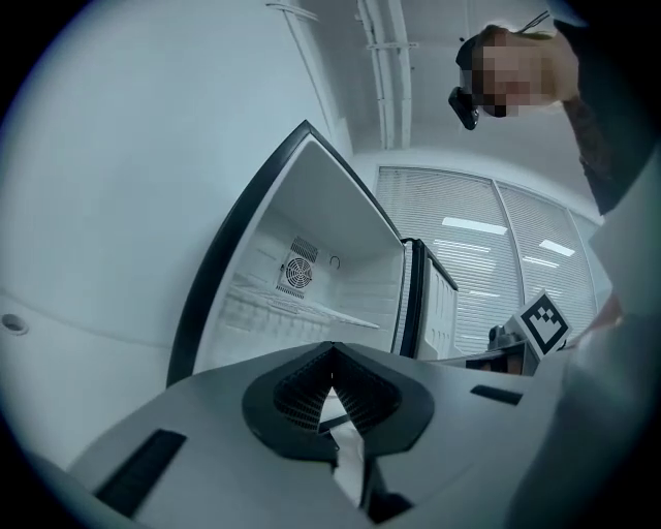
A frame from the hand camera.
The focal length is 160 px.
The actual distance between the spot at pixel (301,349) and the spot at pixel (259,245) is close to 31.7 cm.
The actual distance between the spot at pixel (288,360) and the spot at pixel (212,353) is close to 30.5 cm.
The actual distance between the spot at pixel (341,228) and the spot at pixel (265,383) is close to 39.4 cm.
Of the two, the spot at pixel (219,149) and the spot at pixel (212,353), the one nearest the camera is the spot at pixel (212,353).
